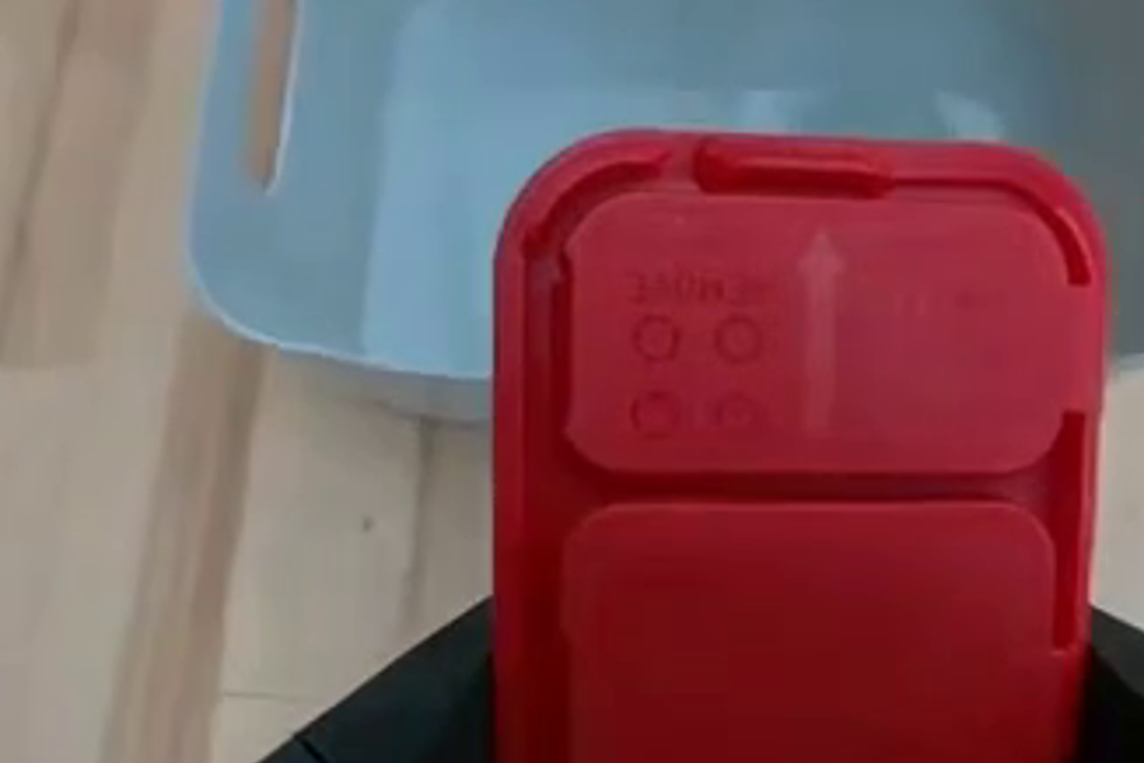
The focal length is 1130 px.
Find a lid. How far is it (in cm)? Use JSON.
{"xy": [799, 313], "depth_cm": 8.3}
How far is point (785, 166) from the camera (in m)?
0.083
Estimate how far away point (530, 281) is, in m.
0.083
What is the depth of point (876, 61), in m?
0.293
